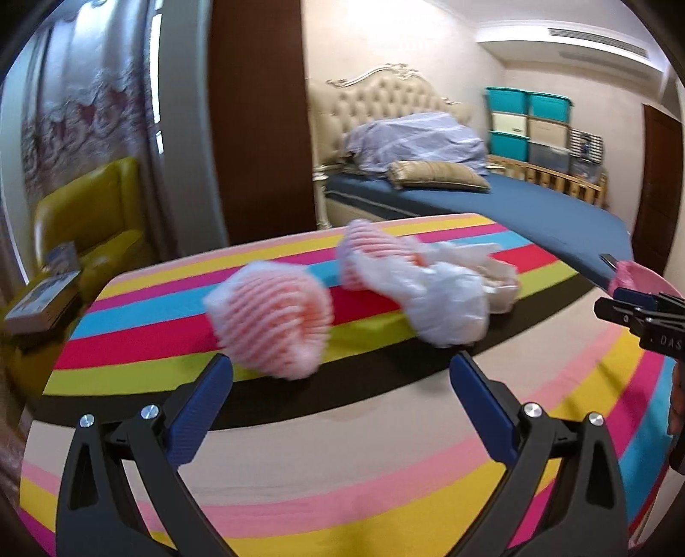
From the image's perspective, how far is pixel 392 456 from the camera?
0.14 meters

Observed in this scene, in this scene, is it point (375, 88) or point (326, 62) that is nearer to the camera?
point (326, 62)

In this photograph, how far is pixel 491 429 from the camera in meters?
0.07

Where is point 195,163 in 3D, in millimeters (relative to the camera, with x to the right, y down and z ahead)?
(-806, -649, 1178)

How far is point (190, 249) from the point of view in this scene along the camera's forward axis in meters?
1.40

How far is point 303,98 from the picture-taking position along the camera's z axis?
23.30 inches

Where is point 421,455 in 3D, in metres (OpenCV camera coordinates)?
(0.051, 0.111, 0.136)

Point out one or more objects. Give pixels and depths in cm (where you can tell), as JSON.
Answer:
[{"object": "crumpled wrapper", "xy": [498, 285], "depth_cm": 23.9}, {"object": "striped cloth", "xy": [386, 462], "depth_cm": 13.5}, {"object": "foam net", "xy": [272, 319]}, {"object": "white bag", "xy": [446, 300], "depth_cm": 18.6}]

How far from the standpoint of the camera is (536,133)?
2.19 metres

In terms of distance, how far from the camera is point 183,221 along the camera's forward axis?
130.4 centimetres

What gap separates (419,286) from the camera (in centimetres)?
20.7

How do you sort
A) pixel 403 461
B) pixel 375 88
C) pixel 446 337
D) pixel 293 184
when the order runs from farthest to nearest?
pixel 375 88, pixel 293 184, pixel 446 337, pixel 403 461

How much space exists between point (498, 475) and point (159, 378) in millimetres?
286

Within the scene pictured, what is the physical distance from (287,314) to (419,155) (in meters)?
1.76

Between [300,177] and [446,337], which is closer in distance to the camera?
[446,337]

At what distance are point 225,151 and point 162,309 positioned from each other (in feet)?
1.51

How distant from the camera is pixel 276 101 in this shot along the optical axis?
0.56 metres

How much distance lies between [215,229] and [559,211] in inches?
77.29
